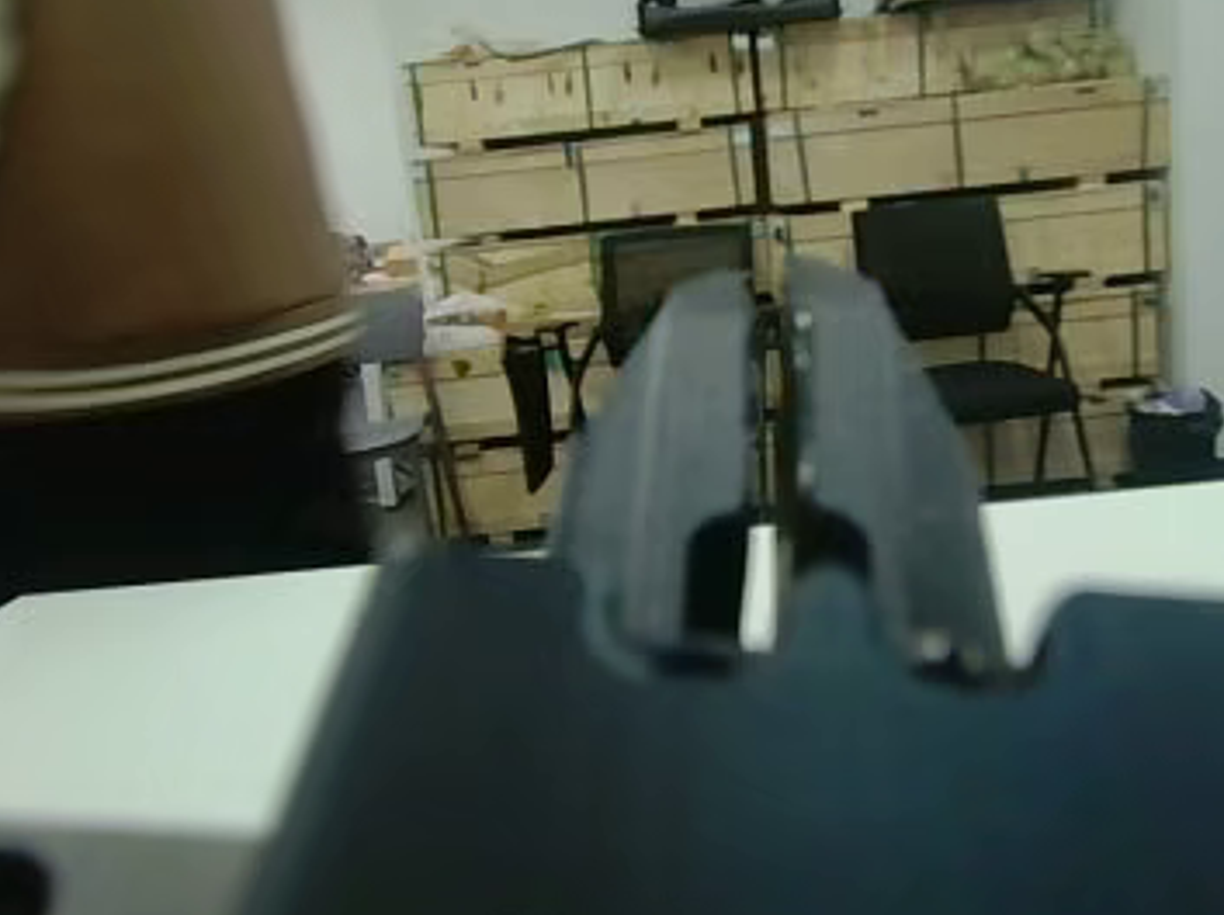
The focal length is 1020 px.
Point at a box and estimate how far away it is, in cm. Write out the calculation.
Pixel: (476, 102)
Edge pixels: (418, 107), (588, 91)
Size in pixels = √((588 − 418)² + (107 − 91)²) = 171 px
Actual size ≈ 46.0 cm
Distance = focal length × actual size / size in pixels = 1020 × 46.0 / 171 = 274.4 cm
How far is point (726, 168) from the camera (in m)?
2.733
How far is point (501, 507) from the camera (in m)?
2.691
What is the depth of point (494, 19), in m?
2.968
